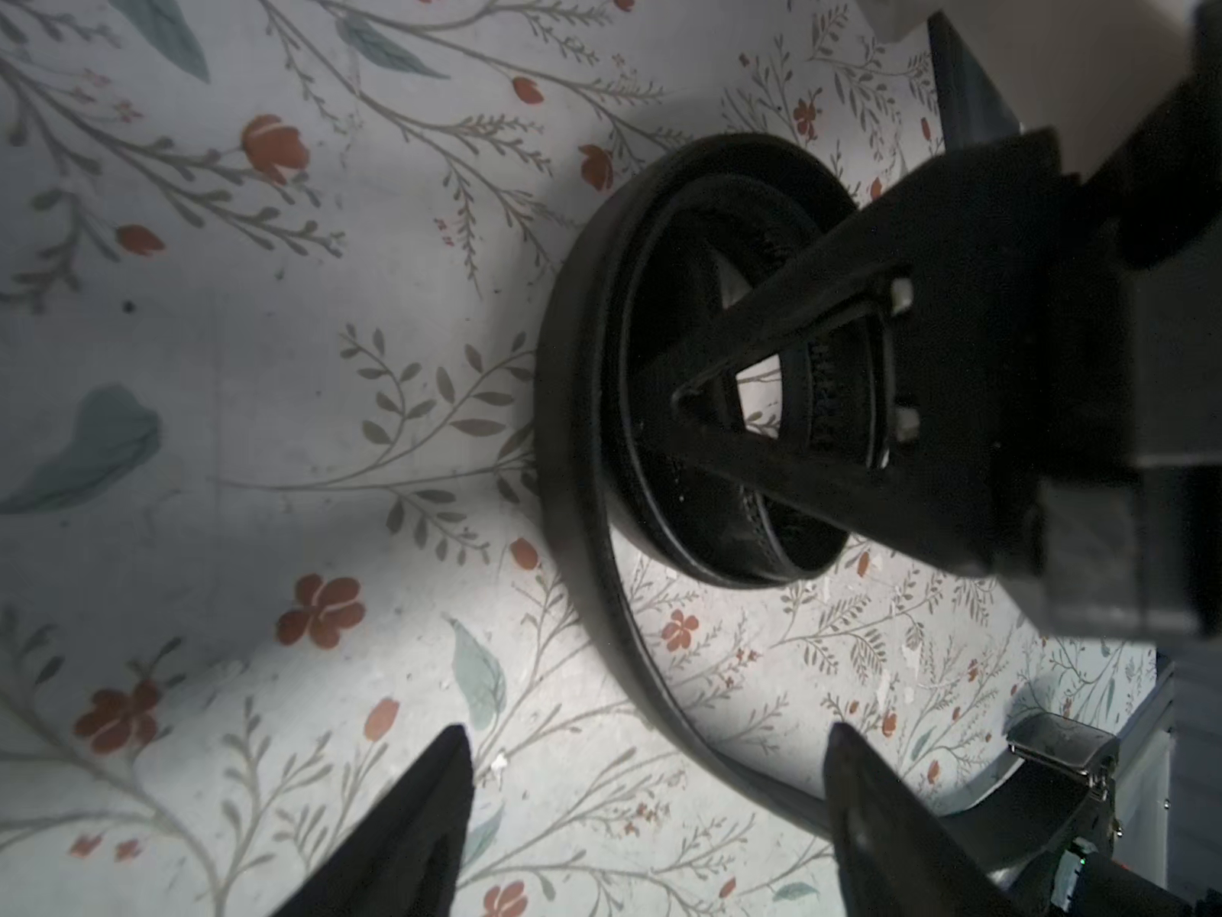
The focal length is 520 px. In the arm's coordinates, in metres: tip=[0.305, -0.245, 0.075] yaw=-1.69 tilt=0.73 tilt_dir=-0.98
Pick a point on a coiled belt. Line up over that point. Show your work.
Coiled belt: pixel (572, 398)
Spot straight below the gripper: (526, 649)
Gap right in the picture ≈ 0.001 m
Gap up in the picture ≈ 0.064 m
Picture right, in the arm's axes = (cos(yaw), sin(yaw)) = (cos(-1.69), sin(-1.69)) = (-0.119, -0.993)
Picture up, in the arm's axes = (-sin(yaw), cos(yaw)) = (0.993, -0.119)
Move = gap right × picture right + gap up × picture up = 0.001 × (-0.119, -0.993) + 0.064 × (0.993, -0.119) = (0.063, -0.009) m
New position = tip + move = (0.305, -0.245) + (0.063, -0.009) = (0.368, -0.254) m
Distance to move = √(0.063² + (-0.009)²) = 0.064 m
Lined up to begin with (within 0.02 m)? 0.064 ≥ 0.02, so no
